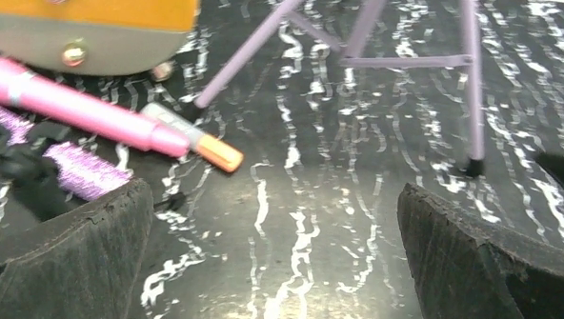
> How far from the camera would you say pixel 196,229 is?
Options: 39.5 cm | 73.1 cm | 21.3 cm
39.5 cm
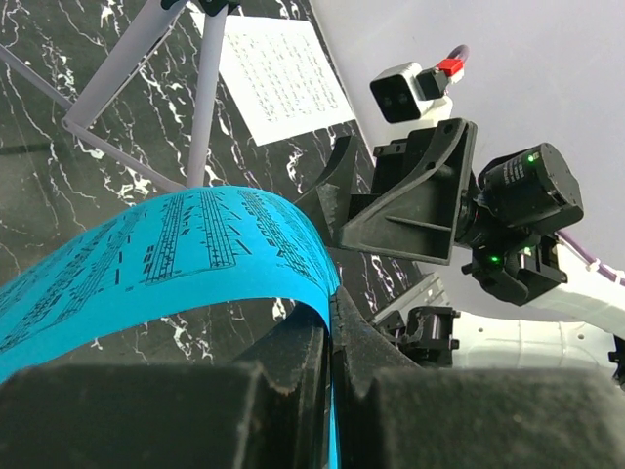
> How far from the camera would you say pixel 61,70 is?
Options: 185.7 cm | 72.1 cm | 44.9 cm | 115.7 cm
44.9 cm
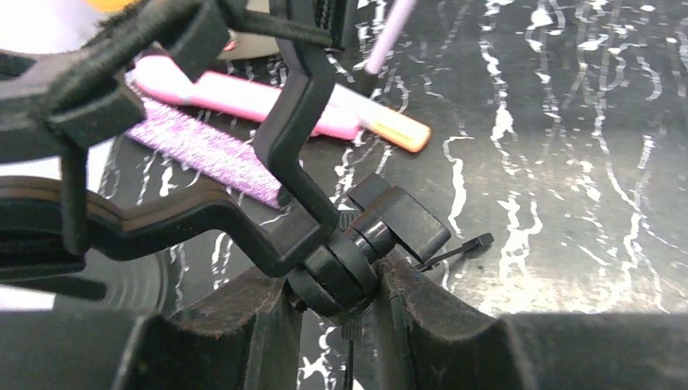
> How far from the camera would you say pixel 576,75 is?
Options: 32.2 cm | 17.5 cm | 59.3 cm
32.2 cm
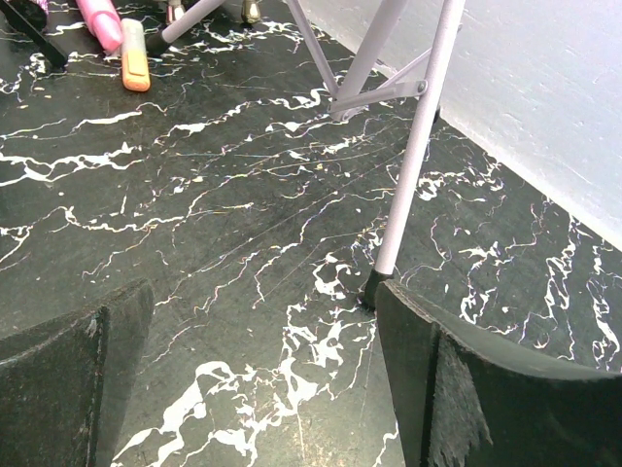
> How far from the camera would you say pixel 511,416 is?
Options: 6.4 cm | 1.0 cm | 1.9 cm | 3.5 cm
6.4 cm
